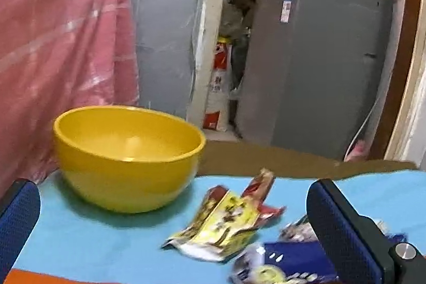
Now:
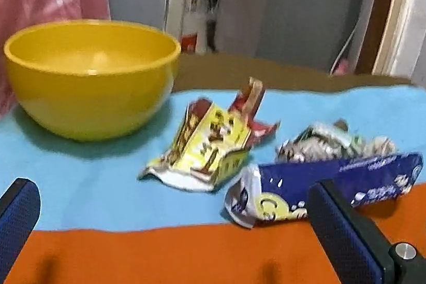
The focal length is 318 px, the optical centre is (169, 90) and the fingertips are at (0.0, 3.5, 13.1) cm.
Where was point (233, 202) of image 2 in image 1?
[238, 271]
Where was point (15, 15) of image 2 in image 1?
[59, 93]
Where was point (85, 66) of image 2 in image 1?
[120, 147]
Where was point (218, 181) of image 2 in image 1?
[228, 254]
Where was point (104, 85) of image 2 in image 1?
[137, 169]
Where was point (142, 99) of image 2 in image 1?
[169, 182]
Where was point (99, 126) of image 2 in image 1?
[130, 201]
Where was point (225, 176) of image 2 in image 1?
[234, 251]
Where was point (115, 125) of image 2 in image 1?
[144, 202]
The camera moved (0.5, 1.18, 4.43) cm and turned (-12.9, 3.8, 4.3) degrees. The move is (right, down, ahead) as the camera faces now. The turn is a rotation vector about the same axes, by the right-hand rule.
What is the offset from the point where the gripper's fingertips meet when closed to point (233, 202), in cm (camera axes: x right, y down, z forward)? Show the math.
Same point in image 1: (238, 271)
Lens distortion: too large to triangulate
Estimated depth ≈ 17.0 cm
Right of the camera ≈ 3.6 cm
Down from the camera ≈ 6.4 cm
Offset = (right, down, depth) - fingertips = (3.6, 6.4, 17.0) - (0.0, 3.5, 13.1) = (3.6, 2.9, 3.9) cm
If I closed now, would that point be between the fingertips? no
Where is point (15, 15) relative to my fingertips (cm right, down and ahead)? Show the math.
Same point in image 1: (59, 93)
Lens distortion: too large to triangulate
Estimated depth ≈ 28.8 cm
Right of the camera ≈ -15.6 cm
Down from the camera ≈ -7.5 cm
Offset = (right, down, depth) - fingertips = (-15.6, -7.5, 28.8) - (0.0, 3.5, 13.1) = (-15.6, -11.0, 15.7) cm
If I closed now, would that point be between the fingertips? no
